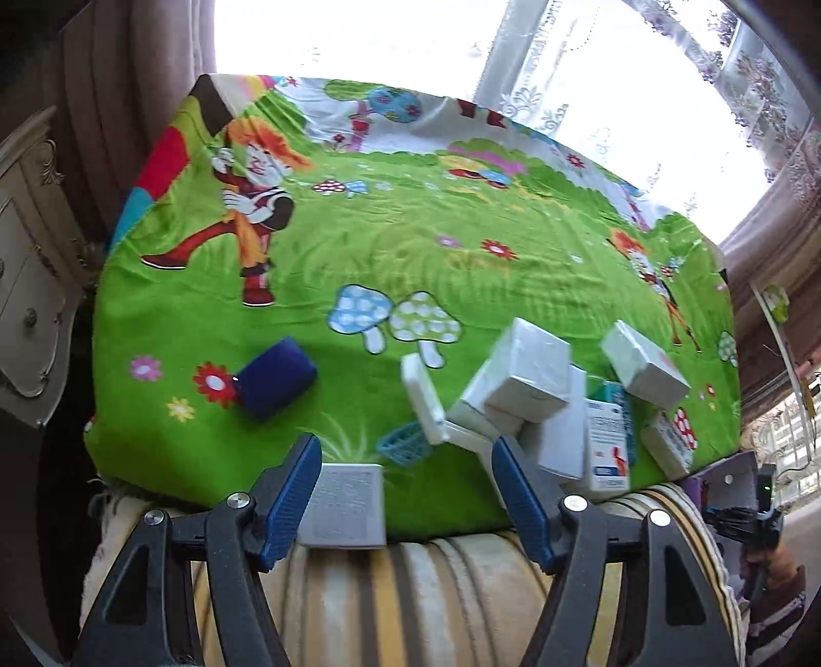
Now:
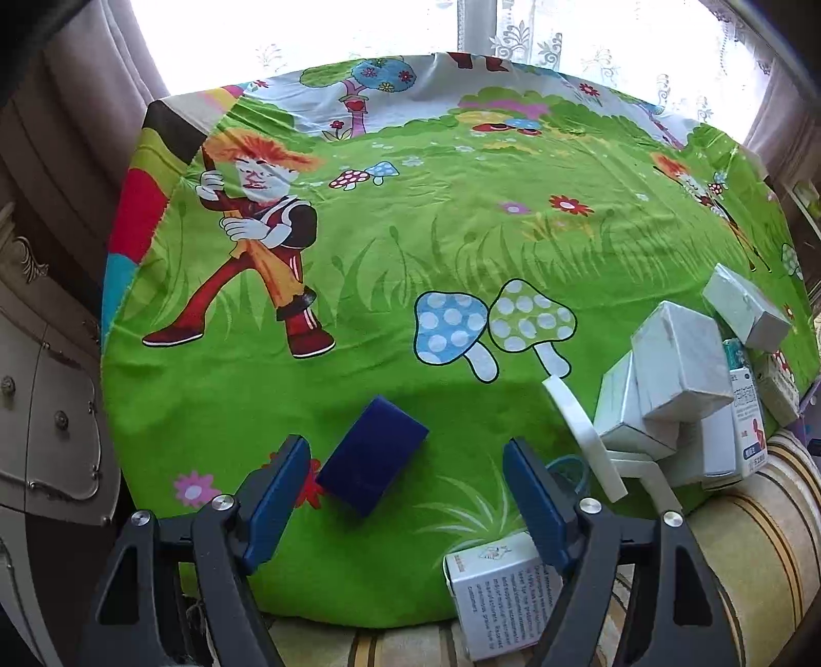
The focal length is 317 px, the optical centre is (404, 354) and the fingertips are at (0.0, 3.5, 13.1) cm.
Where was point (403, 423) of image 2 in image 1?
[299, 359]
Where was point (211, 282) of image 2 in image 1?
[201, 233]
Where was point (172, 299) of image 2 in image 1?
[169, 236]
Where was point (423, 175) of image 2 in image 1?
[386, 199]
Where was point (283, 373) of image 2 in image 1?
[232, 312]
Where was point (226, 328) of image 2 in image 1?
[202, 268]
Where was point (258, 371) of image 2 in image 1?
[215, 305]
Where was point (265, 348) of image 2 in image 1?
[225, 291]
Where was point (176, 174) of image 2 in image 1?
[201, 142]
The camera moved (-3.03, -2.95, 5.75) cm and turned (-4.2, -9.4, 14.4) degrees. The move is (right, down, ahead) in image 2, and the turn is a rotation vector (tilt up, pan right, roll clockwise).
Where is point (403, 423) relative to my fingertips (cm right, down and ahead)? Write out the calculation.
In image 1: (299, 359)
Lens distortion: small
Corrected for the turn = (299, 359) rotated by (4.2, 9.4, -14.4) degrees = (355, 355)
Parallax in y = 355 − 423 = -68 px
Pixels from centre = 355 − 354 = 1 px
Depth = (focal length × move down − pixels from centre × move ahead) ÷ parallax = (317 × (-2.95) − 1 × 5.75) ÷ (-68) = (-935.15 − 5.75) ÷ (-68) = -940.9 ÷ (-68) = 13.8 cm
Right of the camera = (x − centre x) × depth ÷ focal length = (403 − 404) × 13.8 ÷ 317 = 0.0 cm
Down from the camera = (y − centre y) × depth ÷ focal length = (423 − 354) × 13.8 ÷ 317 = 3.0 cm
Offset = (right, down, depth) − fingertips = (0.0, 3.0, 13.8) − (0.0, 3.5, 13.1) = (0.0, -0.5, 0.7) cm
If I closed now, would that point be between the fingertips? maybe
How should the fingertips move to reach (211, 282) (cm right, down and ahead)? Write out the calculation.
In image 1: (201, 233)
Lens distortion: too large to triangulate
Depth ≈ 17.7 cm
Right of the camera ≈ -12.8 cm
Down from the camera ≈ -4.8 cm
Offset = (right, down, depth) − fingertips = (-12.8, -4.8, 17.7) − (0.0, 3.5, 13.1) = (-12.8, -8.3, 4.6) cm
If I closed now, would that point be between the fingertips? no
